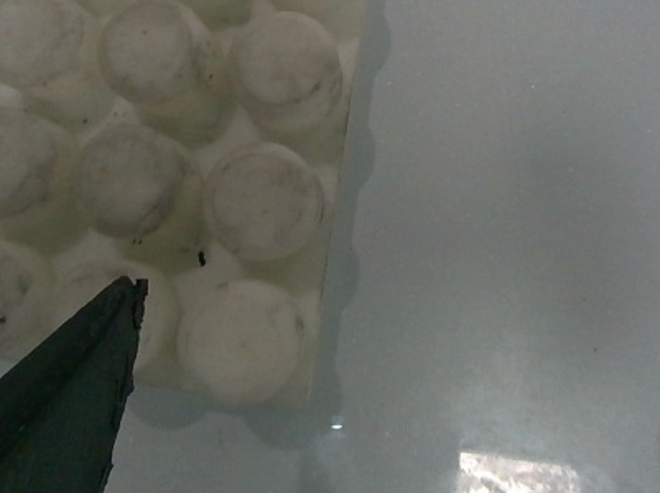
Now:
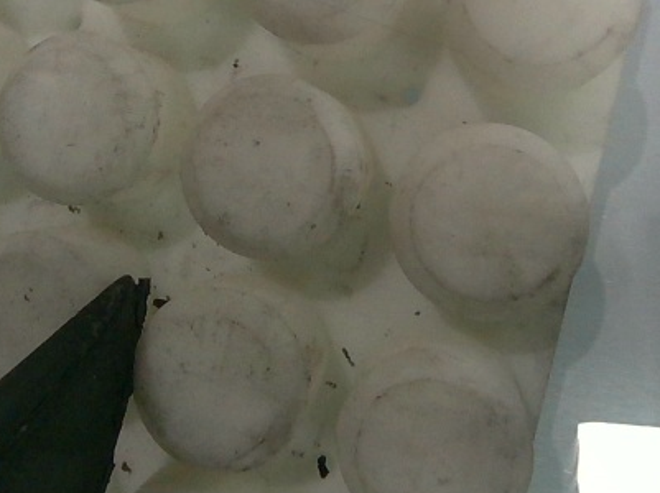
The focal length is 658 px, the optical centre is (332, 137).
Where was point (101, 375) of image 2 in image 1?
on the gripper
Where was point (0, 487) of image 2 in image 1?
on the gripper
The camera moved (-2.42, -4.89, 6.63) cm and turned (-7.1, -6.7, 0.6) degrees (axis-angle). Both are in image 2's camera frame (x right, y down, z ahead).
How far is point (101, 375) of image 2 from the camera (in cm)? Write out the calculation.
In image 1: it moves with the camera, so can't triangulate
Depth by eye ≈ 8.5 cm
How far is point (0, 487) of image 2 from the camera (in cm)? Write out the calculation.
In image 1: it moves with the camera, so can't triangulate
Depth by eye ≈ 6.5 cm
